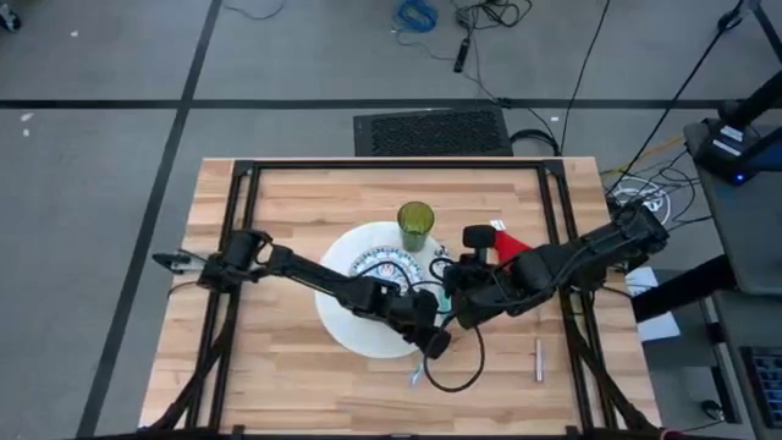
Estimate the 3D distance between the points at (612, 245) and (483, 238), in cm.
21.0
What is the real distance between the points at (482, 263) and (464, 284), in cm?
6.0
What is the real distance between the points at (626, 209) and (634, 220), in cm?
6.3
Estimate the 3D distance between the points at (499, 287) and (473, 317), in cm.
6.2
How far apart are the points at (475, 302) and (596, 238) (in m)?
0.213
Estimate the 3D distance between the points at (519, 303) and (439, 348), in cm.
25.9
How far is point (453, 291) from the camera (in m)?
0.687
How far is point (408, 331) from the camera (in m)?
0.828
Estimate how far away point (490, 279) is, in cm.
66.8
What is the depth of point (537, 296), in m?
0.578
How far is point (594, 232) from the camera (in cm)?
60.3
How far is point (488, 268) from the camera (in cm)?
69.3
